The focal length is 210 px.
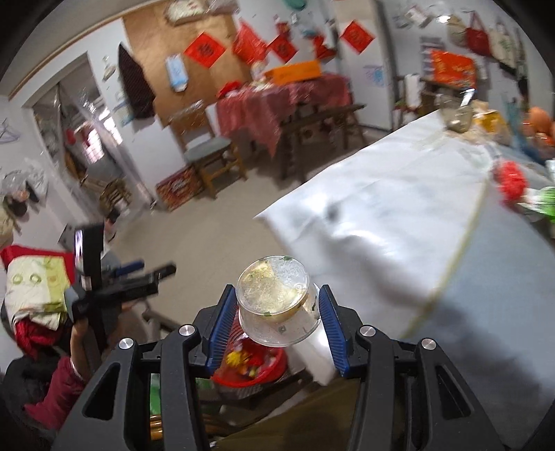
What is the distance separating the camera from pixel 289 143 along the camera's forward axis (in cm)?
149.7

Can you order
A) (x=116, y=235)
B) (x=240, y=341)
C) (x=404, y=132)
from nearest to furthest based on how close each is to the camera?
(x=404, y=132)
(x=240, y=341)
(x=116, y=235)

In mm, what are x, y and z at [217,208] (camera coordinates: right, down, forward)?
(-508, -231, 1679)

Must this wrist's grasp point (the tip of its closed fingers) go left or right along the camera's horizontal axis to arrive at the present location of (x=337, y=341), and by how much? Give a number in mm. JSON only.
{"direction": "right", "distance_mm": 23}

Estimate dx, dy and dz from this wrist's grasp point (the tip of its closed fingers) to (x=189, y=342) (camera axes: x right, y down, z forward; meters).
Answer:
(-0.035, 0.003, -0.060)

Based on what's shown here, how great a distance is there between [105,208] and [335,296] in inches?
131.42

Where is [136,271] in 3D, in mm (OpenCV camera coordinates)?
(-240, 58, 296)

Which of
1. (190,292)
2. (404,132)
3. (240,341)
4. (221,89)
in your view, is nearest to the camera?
(404,132)

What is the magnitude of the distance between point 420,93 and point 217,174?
2084 millimetres

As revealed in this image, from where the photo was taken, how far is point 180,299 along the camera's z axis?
1088 millimetres

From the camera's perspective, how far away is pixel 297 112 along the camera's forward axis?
140.5 centimetres

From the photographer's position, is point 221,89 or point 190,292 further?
point 221,89

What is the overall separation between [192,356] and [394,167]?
12.60 inches

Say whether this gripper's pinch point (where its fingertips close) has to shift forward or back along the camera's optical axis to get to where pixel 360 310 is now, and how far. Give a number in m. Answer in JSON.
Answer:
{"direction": "forward", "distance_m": 0.052}

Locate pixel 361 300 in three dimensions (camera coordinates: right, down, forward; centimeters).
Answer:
(7.5, 5.9, 18.2)

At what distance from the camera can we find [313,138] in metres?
2.174

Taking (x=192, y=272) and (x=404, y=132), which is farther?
(x=192, y=272)

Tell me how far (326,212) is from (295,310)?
0.450 feet

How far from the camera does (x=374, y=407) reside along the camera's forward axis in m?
0.040

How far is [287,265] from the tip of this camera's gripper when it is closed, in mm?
20

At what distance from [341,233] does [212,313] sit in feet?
0.488

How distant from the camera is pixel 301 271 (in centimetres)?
12.9

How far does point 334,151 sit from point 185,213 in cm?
152.8

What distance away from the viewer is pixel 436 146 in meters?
0.294

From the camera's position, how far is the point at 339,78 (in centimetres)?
137.7

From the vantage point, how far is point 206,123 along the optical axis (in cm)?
177.8
